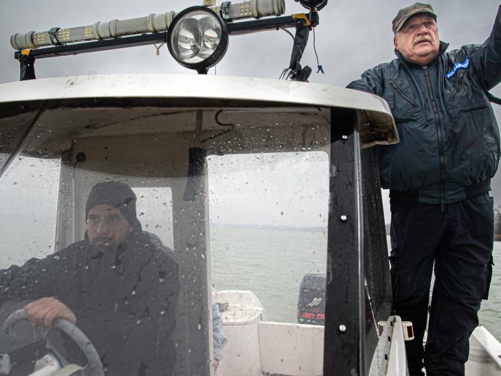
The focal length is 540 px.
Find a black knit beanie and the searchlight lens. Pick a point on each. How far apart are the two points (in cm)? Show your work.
Black knit beanie: pixel (114, 198), depth ≈ 196.1 cm
Searchlight lens: pixel (197, 38), depth ≈ 219.0 cm
Difference in the image plane ≈ 70.7 cm
Depth difference = 219.0 − 196.1 = 22.9 cm
Total distance = √(difference in the image plane² + depth difference²) = √(70.7² + 22.9²) = 74.3 cm
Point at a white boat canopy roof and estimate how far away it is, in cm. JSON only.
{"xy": [162, 93], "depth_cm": 177.8}
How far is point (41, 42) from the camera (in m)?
3.210
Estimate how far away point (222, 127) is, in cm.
200.3
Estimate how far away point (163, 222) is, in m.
1.921
